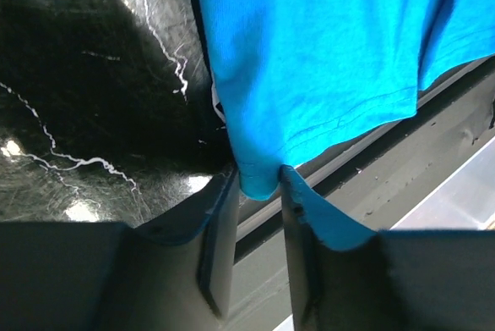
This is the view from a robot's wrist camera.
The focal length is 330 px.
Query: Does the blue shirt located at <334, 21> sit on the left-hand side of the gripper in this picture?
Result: No
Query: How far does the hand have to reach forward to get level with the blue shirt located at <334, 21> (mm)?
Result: Roughly 40 millimetres
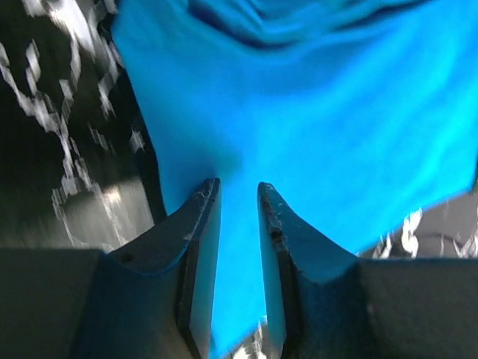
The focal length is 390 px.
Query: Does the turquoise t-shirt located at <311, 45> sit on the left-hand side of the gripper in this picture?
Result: No
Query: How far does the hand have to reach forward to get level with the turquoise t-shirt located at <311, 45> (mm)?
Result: Roughly 50 millimetres
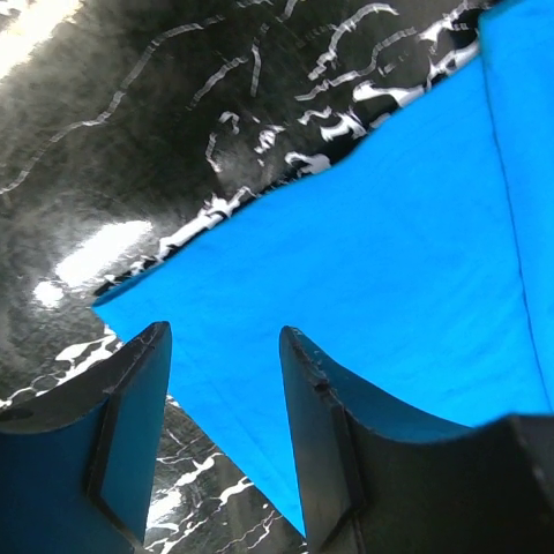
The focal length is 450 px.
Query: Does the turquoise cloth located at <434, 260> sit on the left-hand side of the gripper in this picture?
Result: No
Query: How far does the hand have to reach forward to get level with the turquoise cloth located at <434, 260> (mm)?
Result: Roughly 75 millimetres
